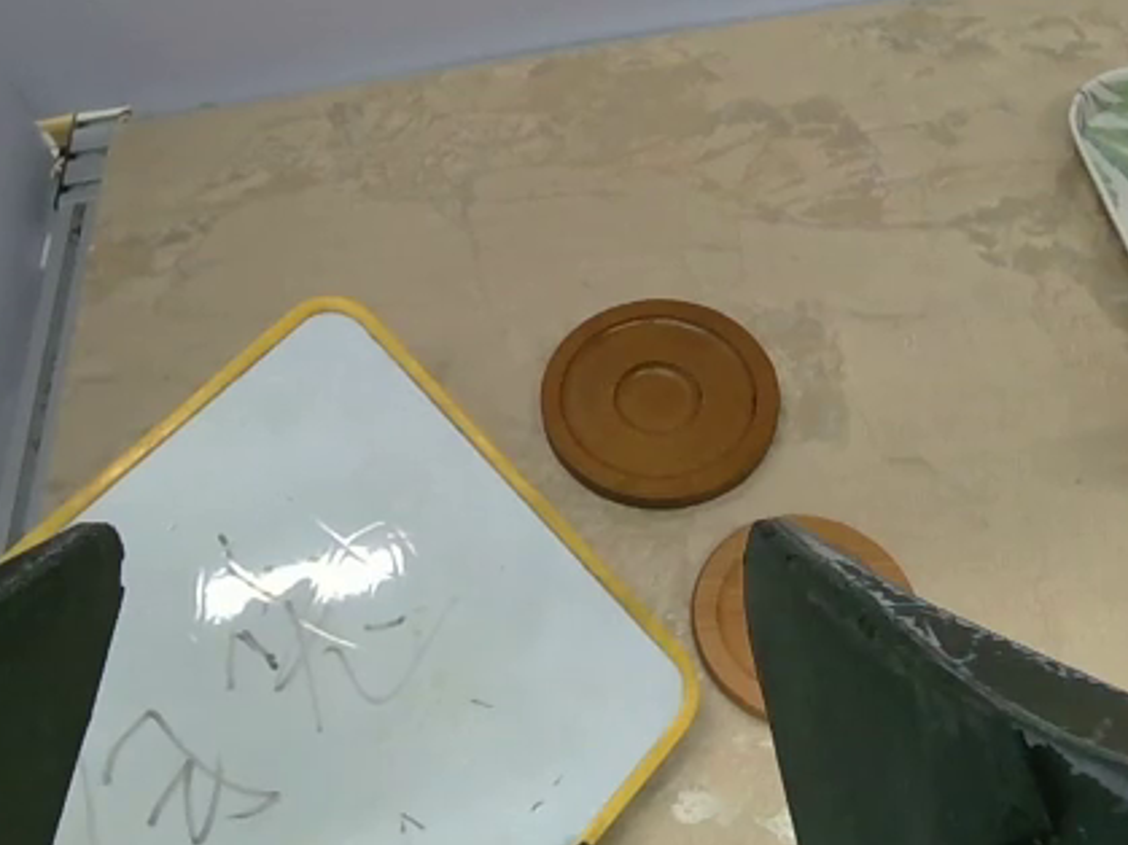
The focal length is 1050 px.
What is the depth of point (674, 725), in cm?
38.6
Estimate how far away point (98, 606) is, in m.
0.14
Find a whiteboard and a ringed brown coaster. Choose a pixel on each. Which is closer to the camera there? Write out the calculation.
Whiteboard: pixel (380, 695), depth: about 35.9 cm
Ringed brown coaster: pixel (663, 388), depth: about 49.3 cm
Comparison: 35.9 < 49.3
Closer to the camera: whiteboard
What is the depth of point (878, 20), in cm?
62.7
